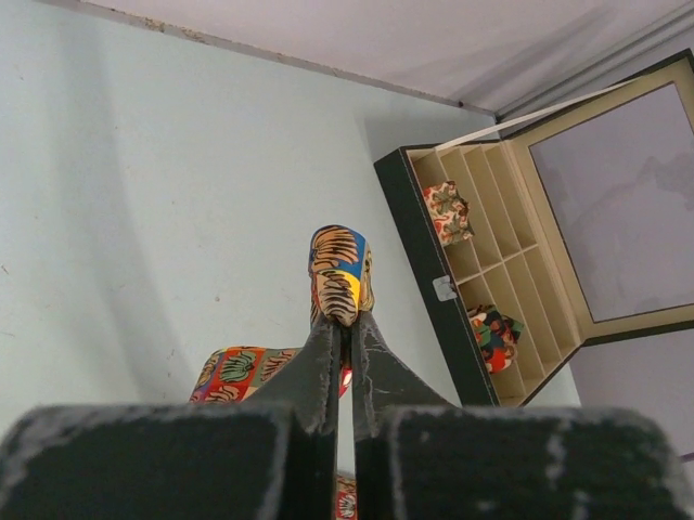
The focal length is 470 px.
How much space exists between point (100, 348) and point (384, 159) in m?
0.359

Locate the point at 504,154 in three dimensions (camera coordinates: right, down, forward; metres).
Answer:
(0.237, -0.159, 0.695)

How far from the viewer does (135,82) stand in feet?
1.280

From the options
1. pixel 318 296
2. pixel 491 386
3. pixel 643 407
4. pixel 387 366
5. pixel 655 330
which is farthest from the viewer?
pixel 643 407

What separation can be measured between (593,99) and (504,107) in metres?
0.228

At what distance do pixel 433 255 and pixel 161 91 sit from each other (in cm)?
32.0

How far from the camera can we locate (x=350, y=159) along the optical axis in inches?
21.19

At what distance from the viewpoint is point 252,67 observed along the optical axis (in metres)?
0.479

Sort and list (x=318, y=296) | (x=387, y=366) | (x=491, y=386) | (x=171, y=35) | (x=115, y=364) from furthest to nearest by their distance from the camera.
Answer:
(x=491, y=386), (x=171, y=35), (x=115, y=364), (x=318, y=296), (x=387, y=366)

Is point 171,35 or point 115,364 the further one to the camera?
point 171,35

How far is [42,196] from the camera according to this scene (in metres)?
0.323

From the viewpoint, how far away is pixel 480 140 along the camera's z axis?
65.2 cm

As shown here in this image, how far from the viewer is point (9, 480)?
31mm

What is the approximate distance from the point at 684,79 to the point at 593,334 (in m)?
0.358

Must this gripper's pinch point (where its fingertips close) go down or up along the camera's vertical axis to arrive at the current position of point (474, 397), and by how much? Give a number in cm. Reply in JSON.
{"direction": "down", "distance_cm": 14.0}

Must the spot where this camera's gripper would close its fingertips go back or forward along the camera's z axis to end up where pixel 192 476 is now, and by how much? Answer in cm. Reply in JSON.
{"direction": "back", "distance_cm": 11.8}

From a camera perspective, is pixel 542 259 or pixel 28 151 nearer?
pixel 28 151

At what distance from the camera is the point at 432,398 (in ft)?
0.264

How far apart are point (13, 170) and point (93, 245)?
6.9cm

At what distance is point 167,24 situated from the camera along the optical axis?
0.423m

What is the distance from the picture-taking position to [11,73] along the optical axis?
0.330 m

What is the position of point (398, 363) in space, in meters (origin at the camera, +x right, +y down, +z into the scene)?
(0.011, 0.021, 0.096)

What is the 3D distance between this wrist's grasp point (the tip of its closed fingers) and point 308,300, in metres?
0.300

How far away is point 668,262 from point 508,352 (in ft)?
0.960

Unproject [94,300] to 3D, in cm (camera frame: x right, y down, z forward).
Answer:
(-17.6, 2.8, 32.7)

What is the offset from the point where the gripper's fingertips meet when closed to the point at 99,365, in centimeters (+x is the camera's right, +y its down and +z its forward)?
(-16.8, 5.4, 16.8)

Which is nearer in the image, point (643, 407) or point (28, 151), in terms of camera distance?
point (28, 151)
